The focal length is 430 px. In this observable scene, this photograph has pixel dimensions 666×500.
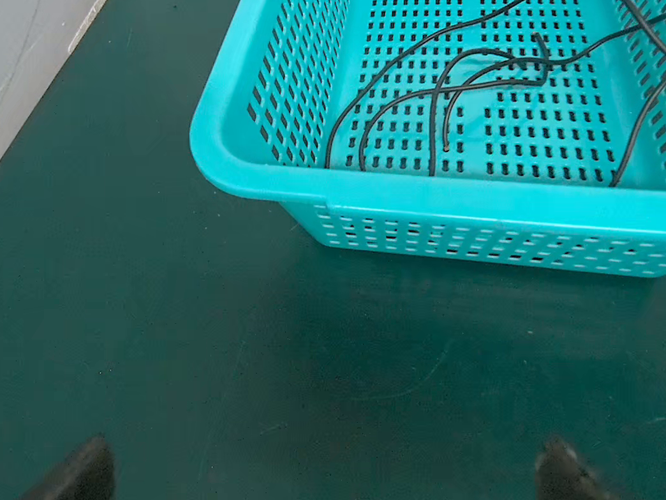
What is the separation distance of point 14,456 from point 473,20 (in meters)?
0.389

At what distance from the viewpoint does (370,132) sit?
29.5 cm

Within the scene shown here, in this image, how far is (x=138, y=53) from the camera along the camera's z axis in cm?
37.3

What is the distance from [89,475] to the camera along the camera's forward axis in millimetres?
88

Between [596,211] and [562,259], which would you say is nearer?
[596,211]

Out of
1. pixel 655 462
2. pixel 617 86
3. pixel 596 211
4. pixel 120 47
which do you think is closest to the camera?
pixel 596 211

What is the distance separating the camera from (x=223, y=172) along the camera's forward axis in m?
0.159

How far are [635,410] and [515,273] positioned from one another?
7.7cm

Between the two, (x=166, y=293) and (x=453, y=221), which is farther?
(x=166, y=293)

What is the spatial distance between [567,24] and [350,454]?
0.332 meters

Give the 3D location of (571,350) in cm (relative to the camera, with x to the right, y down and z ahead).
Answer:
(11.9, 4.6, 22.2)

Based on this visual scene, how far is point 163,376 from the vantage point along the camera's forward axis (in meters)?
0.236

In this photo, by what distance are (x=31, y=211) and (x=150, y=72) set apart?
0.469ft

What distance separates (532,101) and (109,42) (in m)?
0.370

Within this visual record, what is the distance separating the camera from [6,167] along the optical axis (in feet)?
1.054

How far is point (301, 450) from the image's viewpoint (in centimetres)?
21.3

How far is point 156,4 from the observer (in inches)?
15.90

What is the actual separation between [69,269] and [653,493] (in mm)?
326

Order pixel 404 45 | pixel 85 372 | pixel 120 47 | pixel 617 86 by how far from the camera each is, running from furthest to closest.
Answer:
1. pixel 120 47
2. pixel 404 45
3. pixel 617 86
4. pixel 85 372

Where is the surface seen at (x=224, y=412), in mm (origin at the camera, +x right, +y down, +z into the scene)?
(-56, 76, 224)

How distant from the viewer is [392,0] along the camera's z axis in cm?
36.1

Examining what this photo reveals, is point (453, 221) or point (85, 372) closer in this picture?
point (453, 221)

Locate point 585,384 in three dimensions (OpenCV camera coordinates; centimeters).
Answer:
(12.1, 5.9, 21.4)
